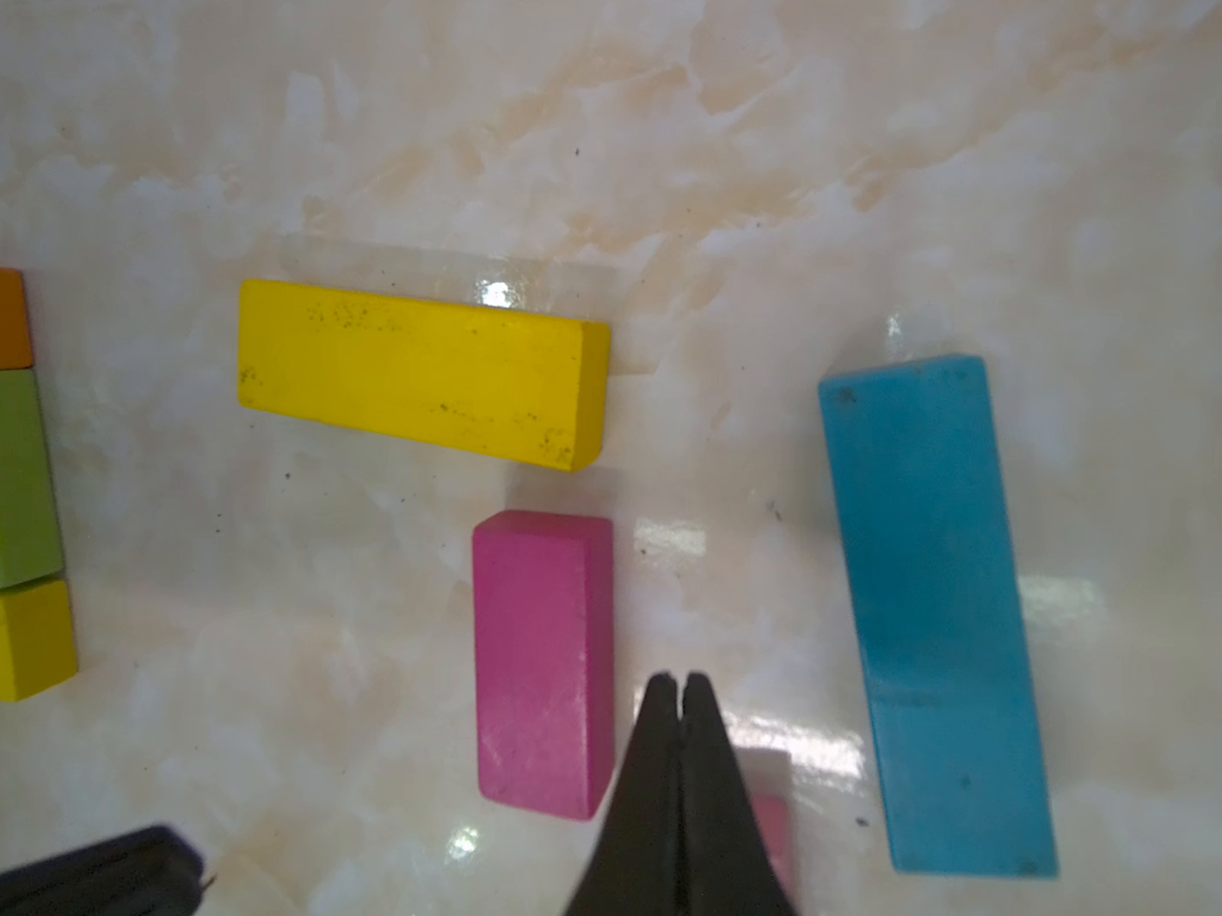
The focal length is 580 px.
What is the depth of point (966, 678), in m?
0.107
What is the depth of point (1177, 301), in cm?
10.9
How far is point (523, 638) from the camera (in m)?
0.127
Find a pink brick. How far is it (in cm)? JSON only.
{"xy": [543, 560], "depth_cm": 12.5}
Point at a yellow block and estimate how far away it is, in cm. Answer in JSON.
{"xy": [486, 380], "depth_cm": 12.7}
